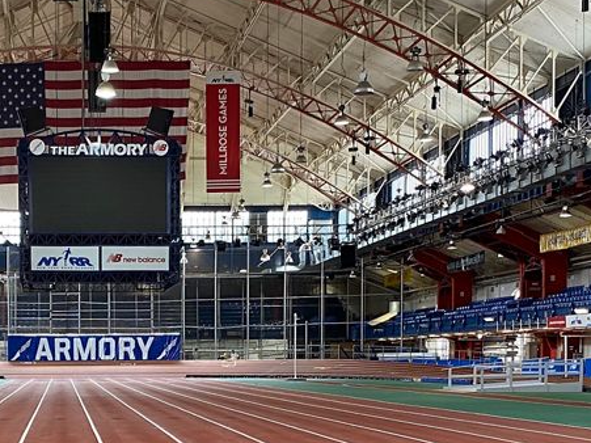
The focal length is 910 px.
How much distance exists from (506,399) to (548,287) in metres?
21.0

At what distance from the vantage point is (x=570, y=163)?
35157 mm

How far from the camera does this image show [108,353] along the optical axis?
48268 mm

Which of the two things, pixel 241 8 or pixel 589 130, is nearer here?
pixel 589 130

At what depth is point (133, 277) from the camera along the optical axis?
94.9ft

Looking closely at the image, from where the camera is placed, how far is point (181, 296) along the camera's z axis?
5127 cm

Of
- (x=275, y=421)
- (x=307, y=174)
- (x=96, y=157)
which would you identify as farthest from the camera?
(x=307, y=174)

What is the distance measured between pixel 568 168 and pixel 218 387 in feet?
50.0

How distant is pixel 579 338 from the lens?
47.4 meters

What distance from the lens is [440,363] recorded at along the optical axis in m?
52.2

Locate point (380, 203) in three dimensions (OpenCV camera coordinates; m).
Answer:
(5.15, -1.05, 60.27)

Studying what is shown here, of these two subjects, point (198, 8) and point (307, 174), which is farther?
point (307, 174)

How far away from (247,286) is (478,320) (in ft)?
42.3

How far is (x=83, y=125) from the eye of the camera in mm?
30462

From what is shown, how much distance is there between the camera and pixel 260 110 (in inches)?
2100

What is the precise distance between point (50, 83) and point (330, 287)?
132 feet

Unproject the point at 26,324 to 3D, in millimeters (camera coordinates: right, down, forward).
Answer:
(-16220, 6183, 52763)

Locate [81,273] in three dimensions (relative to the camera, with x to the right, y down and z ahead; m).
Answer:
(-6.87, 1.64, 28.44)

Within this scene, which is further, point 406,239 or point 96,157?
point 406,239

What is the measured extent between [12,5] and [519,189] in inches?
982

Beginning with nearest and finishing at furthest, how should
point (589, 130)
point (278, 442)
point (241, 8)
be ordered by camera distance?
point (278, 442) < point (589, 130) < point (241, 8)

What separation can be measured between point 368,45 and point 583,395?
60.9ft

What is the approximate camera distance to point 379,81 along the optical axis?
46325 mm
